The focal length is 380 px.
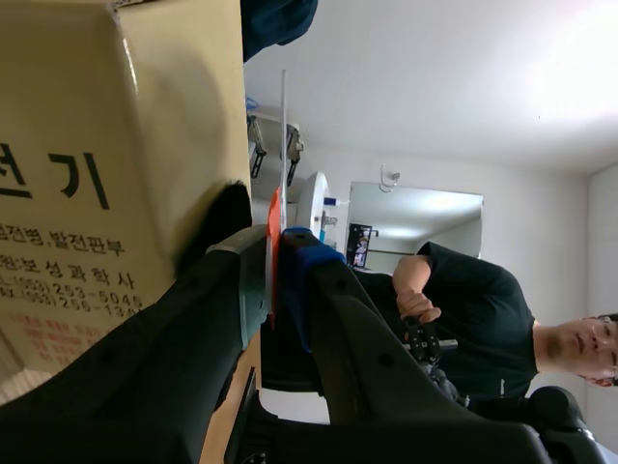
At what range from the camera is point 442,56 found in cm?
153.7

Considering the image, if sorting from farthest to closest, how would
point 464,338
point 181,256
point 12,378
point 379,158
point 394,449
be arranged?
1. point 379,158
2. point 464,338
3. point 12,378
4. point 181,256
5. point 394,449

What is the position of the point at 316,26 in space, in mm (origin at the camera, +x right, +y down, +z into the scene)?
(6, -799, 1473)

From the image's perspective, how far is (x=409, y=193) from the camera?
8.736 ft

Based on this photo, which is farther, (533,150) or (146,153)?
(533,150)

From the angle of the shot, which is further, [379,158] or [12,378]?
[379,158]

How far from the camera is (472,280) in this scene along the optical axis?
102.6 centimetres

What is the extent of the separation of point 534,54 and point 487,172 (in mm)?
1172

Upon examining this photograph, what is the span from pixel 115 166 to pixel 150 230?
0.080 feet

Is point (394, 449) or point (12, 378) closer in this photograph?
point (394, 449)

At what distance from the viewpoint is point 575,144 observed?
2073mm

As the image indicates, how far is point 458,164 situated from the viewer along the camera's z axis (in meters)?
2.57

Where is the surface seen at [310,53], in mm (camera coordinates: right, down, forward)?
(-19, -771, 1643)

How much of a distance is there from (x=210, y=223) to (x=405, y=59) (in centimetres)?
165.6

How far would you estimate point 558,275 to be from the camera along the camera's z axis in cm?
241.6

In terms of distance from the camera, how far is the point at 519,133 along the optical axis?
2.05 meters

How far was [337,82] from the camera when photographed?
6.031ft

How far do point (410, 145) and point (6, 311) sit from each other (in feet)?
8.01

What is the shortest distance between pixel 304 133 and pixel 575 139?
1551 mm

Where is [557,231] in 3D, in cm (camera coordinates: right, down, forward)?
(159.0, 1.1, 244.5)

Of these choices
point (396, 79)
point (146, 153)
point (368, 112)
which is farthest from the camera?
point (368, 112)

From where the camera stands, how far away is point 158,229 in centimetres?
12.8

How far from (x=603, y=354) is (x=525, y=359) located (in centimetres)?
17.6
